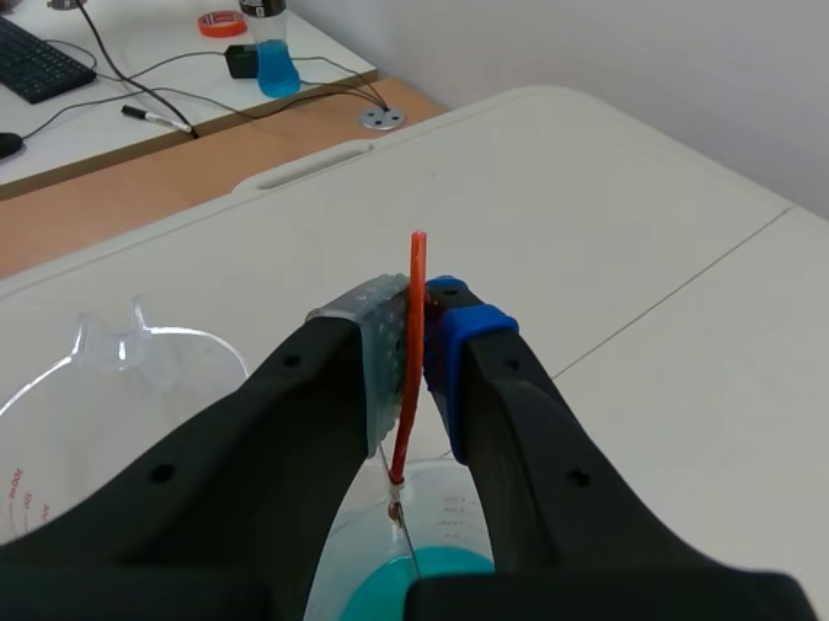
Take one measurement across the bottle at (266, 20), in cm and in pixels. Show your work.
Real size ≈ 6.1 cm
Endpoints: (247, 24), (286, 16)
Apparent size = √((286 − 247)² + (24 − 16)²) = 40 px
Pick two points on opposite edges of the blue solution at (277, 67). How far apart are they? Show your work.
Real size ≈ 6.3 cm
Endpoints: (257, 74), (293, 62)
Apparent size = √((293 − 257)² + (74 − 62)²) = 38 px
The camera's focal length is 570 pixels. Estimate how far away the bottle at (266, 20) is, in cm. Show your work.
Distance = focal length × real size / apparent size = 570 × 6.1 / 40 = 86.9 cm
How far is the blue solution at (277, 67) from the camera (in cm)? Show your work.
Distance = focal length × real size / apparent size = 570 × 6.3 / 38 = 94.5 cm
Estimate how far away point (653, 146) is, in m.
0.51
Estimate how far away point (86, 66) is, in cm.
97.3
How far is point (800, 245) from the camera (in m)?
0.42
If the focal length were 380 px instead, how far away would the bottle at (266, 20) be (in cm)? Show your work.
Distance = focal length × real size / apparent size = 380 × 6.1 / 40 = 58.0 cm
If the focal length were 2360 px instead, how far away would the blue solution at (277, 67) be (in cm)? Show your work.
Distance = focal length × real size / apparent size = 2360 × 6.3 / 38 = 391.3 cm
